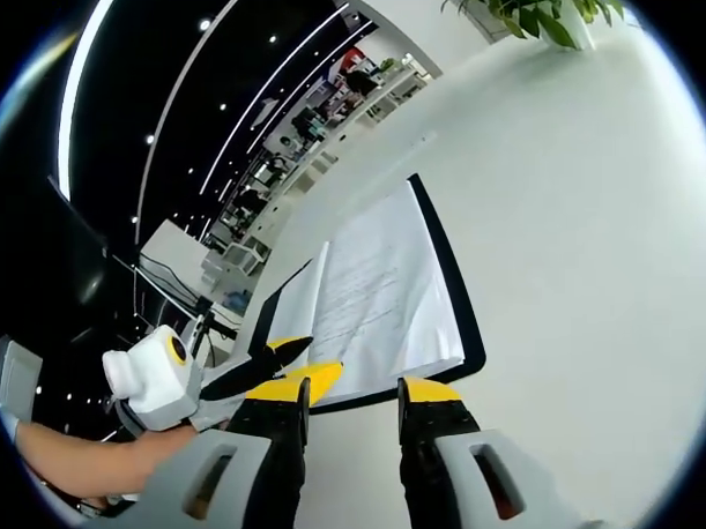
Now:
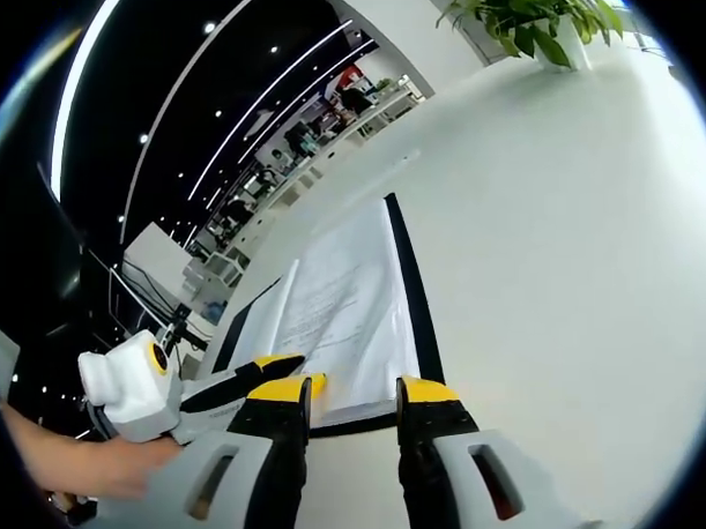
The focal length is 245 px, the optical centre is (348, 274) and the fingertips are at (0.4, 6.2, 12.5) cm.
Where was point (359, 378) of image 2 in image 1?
[409, 345]
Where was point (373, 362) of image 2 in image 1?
[422, 329]
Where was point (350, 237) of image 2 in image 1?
[379, 217]
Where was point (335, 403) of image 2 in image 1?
[386, 371]
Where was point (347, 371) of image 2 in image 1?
[395, 340]
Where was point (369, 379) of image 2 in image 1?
[421, 345]
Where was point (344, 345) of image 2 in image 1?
[387, 318]
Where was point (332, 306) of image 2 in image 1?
[369, 282]
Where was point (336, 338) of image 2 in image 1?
[379, 312]
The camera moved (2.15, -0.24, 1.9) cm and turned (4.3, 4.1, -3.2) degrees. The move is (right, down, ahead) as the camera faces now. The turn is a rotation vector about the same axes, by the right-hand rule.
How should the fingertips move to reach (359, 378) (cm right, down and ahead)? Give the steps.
Match in image 1: (409, 345)
Lens distortion: too large to triangulate
Estimated depth ~ 15.9 cm
Right of the camera ~ 0.7 cm
Down from the camera ~ 7.3 cm
Offset = (right, down, depth) - fingertips = (0.7, 7.3, 15.9) - (0.4, 6.2, 12.5) = (0.3, 1.1, 3.4) cm
Between the fingers? no
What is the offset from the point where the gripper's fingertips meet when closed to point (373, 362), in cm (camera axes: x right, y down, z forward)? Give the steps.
Match in image 1: (422, 329)
Lens distortion: small
Corrected for the turn = (422, 329) rotated by (-4.3, -4.1, 3.2) degrees = (401, 351)
Parallax in x = 401 - 373 = 28 px
Pixels from centre = 401 - 348 = 53 px
Depth = (focal length * move right - pixels from centre * move ahead) / parallax = (245 * 2.15 - 53 * 1.9) / 28 = (526.75 - 100.7) / 28 = 426.05 / 28 = 15.2 cm
Right of the camera ~ 1.6 cm
Down from the camera ~ 5.7 cm
Offset = (right, down, depth) - fingertips = (1.6, 5.7, 15.2) - (0.4, 6.2, 12.5) = (1.2, -0.5, 2.7) cm
Between the fingers? no
